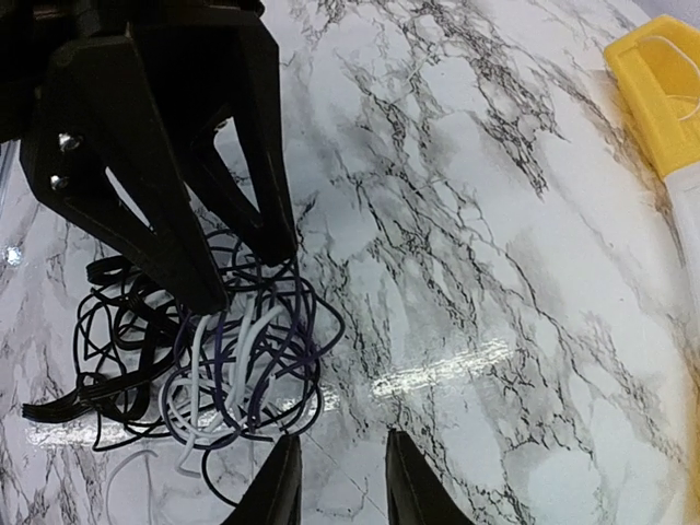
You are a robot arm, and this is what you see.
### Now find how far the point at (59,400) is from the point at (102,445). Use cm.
3.5 cm

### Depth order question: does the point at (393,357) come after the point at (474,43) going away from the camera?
no

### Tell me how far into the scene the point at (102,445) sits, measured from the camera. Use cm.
16.0 cm

